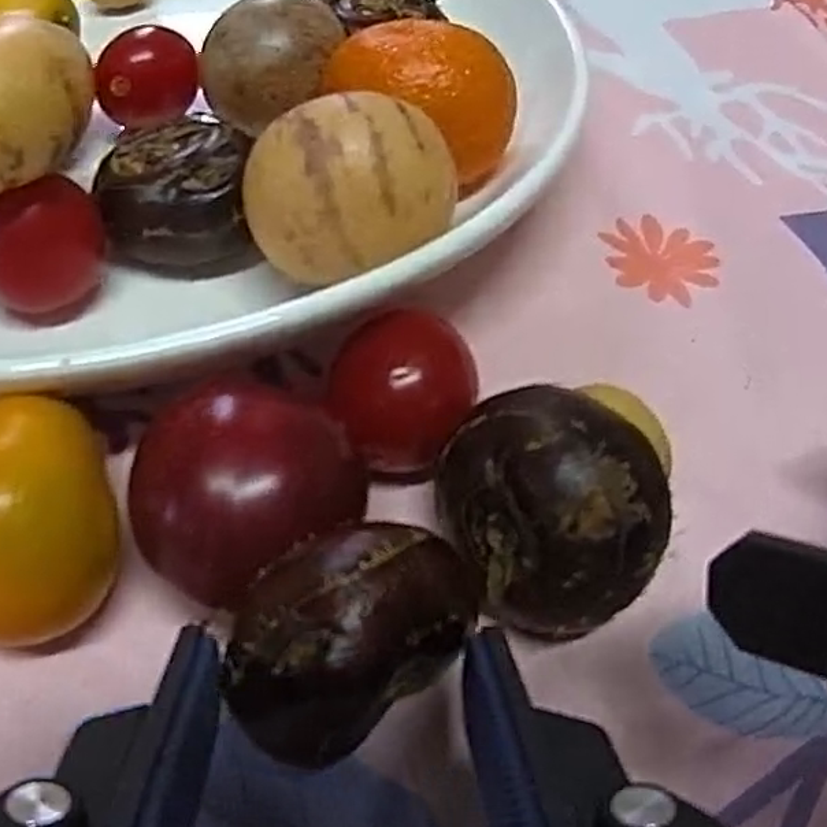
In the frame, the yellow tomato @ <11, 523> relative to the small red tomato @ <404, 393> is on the left.
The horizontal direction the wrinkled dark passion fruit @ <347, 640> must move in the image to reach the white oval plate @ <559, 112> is right.
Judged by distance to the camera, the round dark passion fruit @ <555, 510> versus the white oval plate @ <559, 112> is closer.
